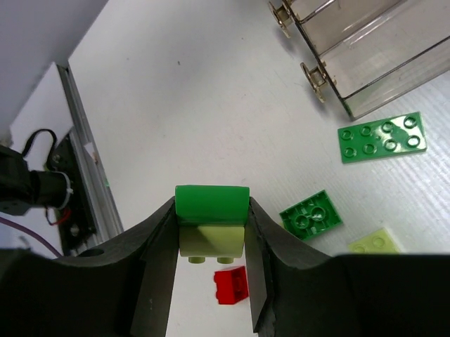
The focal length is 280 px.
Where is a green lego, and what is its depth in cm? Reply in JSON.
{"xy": [388, 137], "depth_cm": 23.0}
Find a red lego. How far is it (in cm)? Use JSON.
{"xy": [230, 280], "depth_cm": 26.8}
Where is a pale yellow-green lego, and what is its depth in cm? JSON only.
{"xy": [378, 242], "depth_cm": 21.5}
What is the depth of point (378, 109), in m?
0.243
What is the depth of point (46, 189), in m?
0.431
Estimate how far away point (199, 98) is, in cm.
35.9
